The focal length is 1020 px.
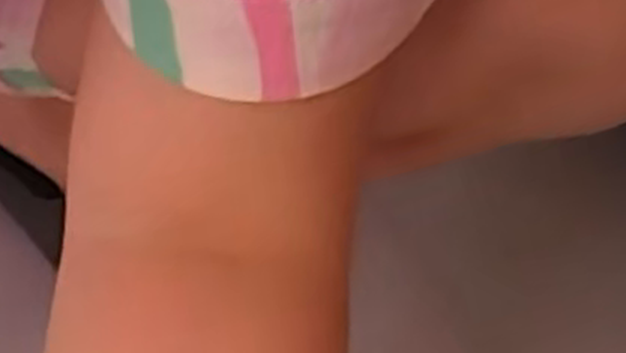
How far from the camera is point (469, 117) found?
1.192 feet

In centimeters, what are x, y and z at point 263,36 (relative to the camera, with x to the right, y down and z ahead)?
(-1.2, -3.5, 25.6)

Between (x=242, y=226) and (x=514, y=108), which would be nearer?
(x=242, y=226)

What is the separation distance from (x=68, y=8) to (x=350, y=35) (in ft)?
0.555

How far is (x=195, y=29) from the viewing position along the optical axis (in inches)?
10.13

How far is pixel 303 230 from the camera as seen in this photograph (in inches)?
11.48

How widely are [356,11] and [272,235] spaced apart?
6.6cm

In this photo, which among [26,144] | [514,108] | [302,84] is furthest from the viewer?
[26,144]

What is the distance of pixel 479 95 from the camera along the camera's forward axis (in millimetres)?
353

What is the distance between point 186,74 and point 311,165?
0.147 feet

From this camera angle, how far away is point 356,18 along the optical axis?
0.863ft

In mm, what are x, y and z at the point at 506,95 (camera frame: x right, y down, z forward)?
(63, -27, 351)

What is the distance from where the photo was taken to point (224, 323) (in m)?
0.283

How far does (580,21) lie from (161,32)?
13.2 centimetres

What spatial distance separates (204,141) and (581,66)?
0.128 metres

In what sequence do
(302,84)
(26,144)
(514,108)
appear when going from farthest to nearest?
1. (26,144)
2. (514,108)
3. (302,84)

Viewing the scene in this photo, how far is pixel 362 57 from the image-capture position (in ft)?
0.896

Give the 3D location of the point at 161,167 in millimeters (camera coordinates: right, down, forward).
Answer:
(-43, -3, 291)

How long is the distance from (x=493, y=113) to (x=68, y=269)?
0.152 metres

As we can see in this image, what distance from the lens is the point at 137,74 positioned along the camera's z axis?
0.951 ft

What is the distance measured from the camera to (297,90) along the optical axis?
267 mm

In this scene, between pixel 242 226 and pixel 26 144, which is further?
pixel 26 144

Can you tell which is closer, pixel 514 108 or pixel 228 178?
pixel 228 178
